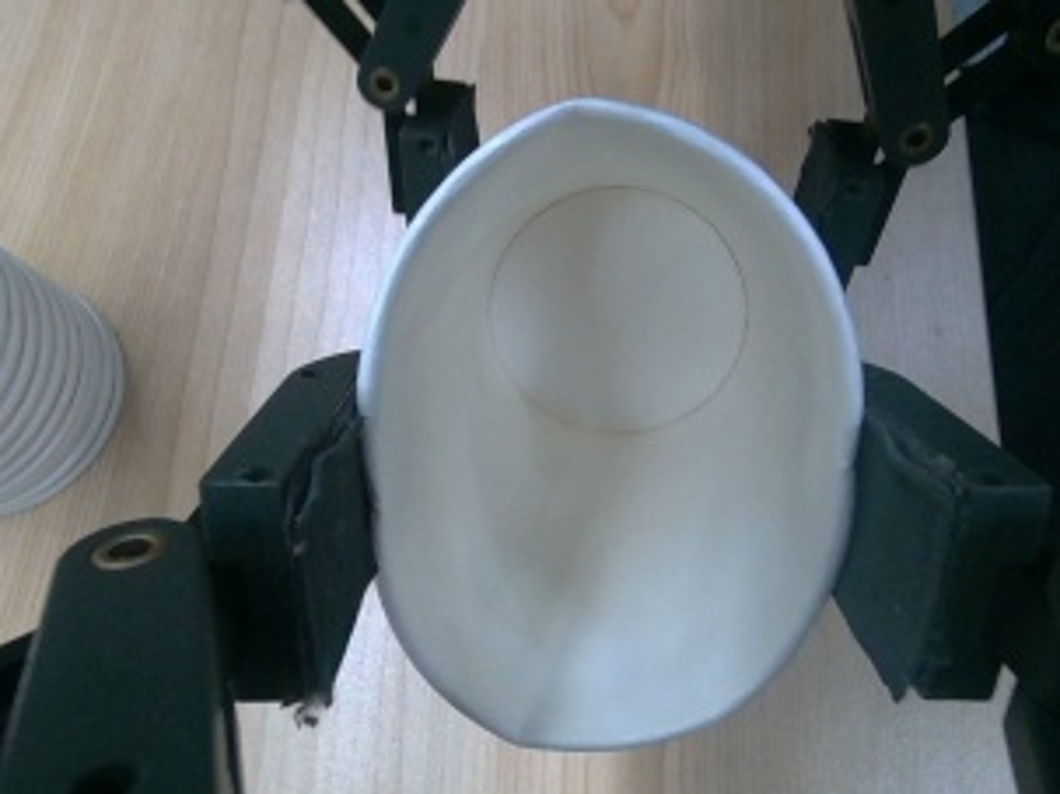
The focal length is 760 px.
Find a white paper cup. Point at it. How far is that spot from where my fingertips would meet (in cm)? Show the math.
Where the fingertips would meet: pixel (610, 433), depth ≈ 11.2 cm
White paper cup: pixel (610, 383), depth ≈ 15.1 cm
Forward = object depth - fingertip depth = 15.1 - 11.2 = 3.9 cm
Right of the fingertips ≈ 0.4 cm
Down from the fingertips ≈ -0.9 cm
Distance = √(forward² + right² + down²) = √(3.9² + 0.4² + (-0.9)²) = 4.0 cm
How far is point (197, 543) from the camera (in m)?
0.074
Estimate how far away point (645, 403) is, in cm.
15.3
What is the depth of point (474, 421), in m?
0.132
